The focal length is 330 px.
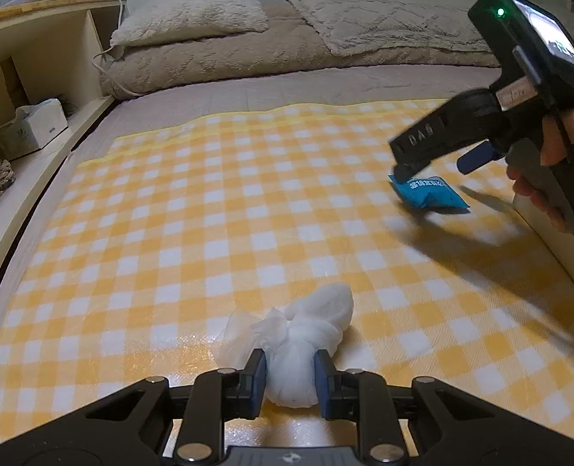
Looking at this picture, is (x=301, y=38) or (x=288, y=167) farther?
(x=301, y=38)

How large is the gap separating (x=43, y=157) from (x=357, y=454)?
0.609 metres

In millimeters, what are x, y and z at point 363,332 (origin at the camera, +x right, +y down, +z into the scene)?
(48, 62, 194)

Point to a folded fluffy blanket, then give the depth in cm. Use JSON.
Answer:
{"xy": [379, 11], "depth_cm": 68.1}

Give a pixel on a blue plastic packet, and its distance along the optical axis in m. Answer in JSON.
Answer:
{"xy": [429, 192], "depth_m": 0.289}

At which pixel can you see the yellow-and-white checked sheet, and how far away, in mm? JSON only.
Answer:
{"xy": [204, 234], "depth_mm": 277}

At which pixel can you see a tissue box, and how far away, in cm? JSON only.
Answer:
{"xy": [34, 125], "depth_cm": 45.6}

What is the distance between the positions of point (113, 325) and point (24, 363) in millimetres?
88

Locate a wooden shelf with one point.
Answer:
[8,50]

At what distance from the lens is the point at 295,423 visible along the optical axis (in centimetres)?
15.1

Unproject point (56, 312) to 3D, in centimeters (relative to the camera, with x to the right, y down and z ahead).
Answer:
(-18.9, 5.7, 21.3)

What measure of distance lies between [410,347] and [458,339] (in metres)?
0.036

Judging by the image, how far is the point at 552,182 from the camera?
15.9 cm

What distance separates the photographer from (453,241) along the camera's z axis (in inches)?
10.15

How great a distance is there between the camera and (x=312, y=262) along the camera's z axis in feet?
0.804

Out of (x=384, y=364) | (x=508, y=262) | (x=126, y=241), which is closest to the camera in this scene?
(x=384, y=364)

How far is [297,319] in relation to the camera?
0.515 ft

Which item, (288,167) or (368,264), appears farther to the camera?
(288,167)

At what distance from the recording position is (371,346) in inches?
7.29

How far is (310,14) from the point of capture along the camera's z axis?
711 millimetres

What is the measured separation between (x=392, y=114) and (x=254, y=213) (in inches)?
11.72

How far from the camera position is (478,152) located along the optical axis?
0.842 feet
